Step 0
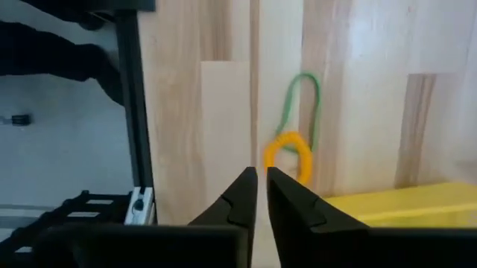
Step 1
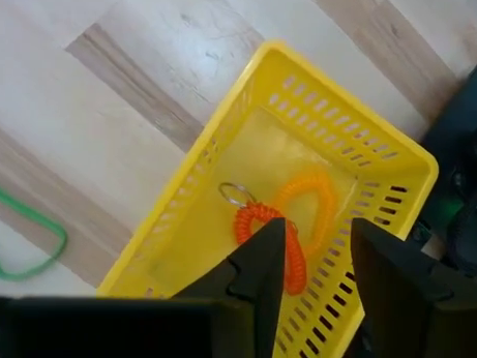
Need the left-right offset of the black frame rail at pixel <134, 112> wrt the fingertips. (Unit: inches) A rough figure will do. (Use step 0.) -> left by 4 inches
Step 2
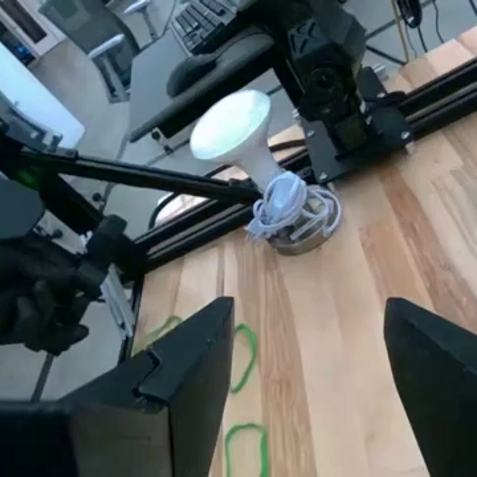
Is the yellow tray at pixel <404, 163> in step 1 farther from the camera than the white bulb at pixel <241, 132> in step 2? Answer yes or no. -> no
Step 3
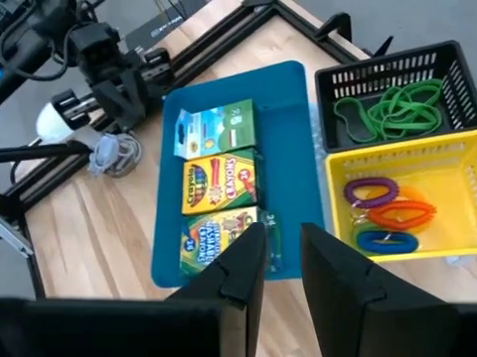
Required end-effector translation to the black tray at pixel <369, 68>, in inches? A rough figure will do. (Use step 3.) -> right by 5 inches, up by 2 inches, forward by 12 inches
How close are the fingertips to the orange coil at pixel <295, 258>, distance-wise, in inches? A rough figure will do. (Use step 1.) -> 4 inches
